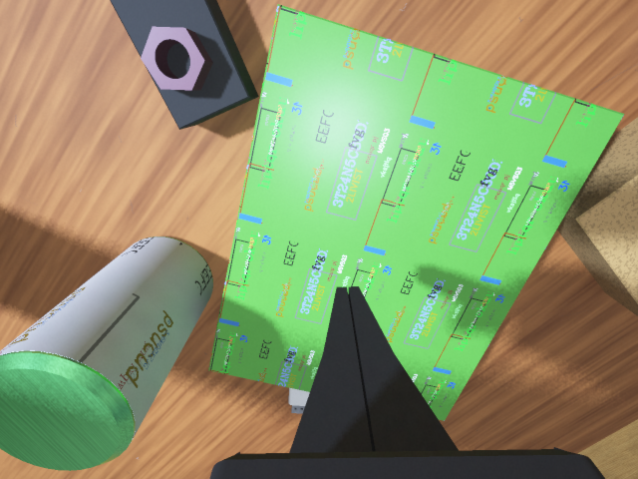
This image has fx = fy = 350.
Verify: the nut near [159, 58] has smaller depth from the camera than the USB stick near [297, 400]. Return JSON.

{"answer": true}

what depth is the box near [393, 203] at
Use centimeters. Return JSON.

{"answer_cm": 19}

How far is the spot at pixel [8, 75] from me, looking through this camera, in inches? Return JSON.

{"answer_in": 8}

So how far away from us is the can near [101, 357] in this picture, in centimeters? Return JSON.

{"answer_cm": 14}

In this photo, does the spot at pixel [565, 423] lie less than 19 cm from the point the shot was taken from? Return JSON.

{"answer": false}

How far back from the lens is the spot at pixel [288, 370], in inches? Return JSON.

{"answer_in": 9}

